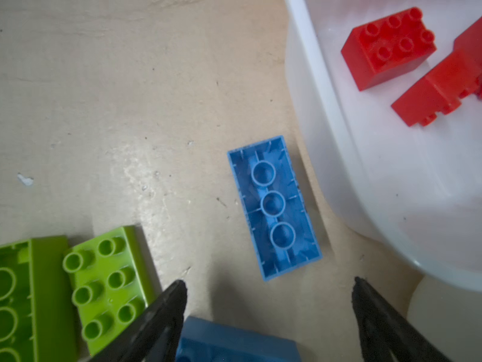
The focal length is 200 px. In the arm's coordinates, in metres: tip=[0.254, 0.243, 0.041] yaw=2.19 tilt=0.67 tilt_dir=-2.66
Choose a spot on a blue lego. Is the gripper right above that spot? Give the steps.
Blue lego: pixel (285, 244)
Spot straight below the gripper: (262, 278)
Gap right in the picture ≈ 0.009 m
Gap up in the picture ≈ 0.021 m
Picture right, in the arm's axes = (cos(yaw), sin(yaw)) = (cos(2.19), sin(2.19)) = (-0.580, 0.814)
Picture up, in the arm's axes = (-sin(yaw), cos(yaw)) = (-0.814, -0.580)
Move = gap right × picture right + gap up × picture up = 0.009 × (-0.580, 0.814) + 0.021 × (-0.814, -0.580) = (-0.022, -0.005) m
Goal = tip + move = (0.254, 0.243) + (-0.022, -0.005) = (0.232, 0.238) m
Length of the move = √((-0.022)² + (-0.005)²) = 0.023 m
Lined up (within 0.02 m)? 0.023 ≥ 0.02, so no
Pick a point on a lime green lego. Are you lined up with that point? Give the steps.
Lime green lego: pixel (113, 294)
Spot straight below the gripper: (262, 278)
Gap right in the picture ≈ -0.078 m
Gap up in the picture ≈ -0.003 m
Picture right, in the arm's axes = (cos(yaw), sin(yaw)) = (cos(2.19), sin(2.19)) = (-0.580, 0.814)
Picture up, in the arm's axes = (-sin(yaw), cos(yaw)) = (-0.814, -0.580)
Move = gap right × picture right + gap up × picture up = -0.078 × (-0.580, 0.814) + (-0.003) × (-0.814, -0.580) = (0.048, -0.062) m
Goal = tip + move = (0.254, 0.243) + (0.048, -0.062) = (0.302, 0.181) m
Length of the move = √(0.048² + (-0.062)²) = 0.078 m
Lined up (within 0.02 m)? 0.078 ≥ 0.02, so no
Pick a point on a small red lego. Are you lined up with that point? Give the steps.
Small red lego: pixel (388, 46)
Spot straight below the gripper: (262, 278)
Gap right in the picture ≈ 0.077 m
Gap up in the picture ≈ 0.133 m
Picture right, in the arm's axes = (cos(yaw), sin(yaw)) = (cos(2.19), sin(2.19)) = (-0.580, 0.814)
Picture up, in the arm's axes = (-sin(yaw), cos(yaw)) = (-0.814, -0.580)
Move = gap right × picture right + gap up × picture up = 0.077 × (-0.580, 0.814) + 0.133 × (-0.814, -0.580) = (-0.153, -0.014) m
Goal = tip + move = (0.254, 0.243) + (-0.153, -0.014) = (0.101, 0.229) m
Length of the move = √((-0.153)² + (-0.014)²) = 0.154 m
Lined up (within 0.02 m)? 0.154 ≥ 0.02, so no
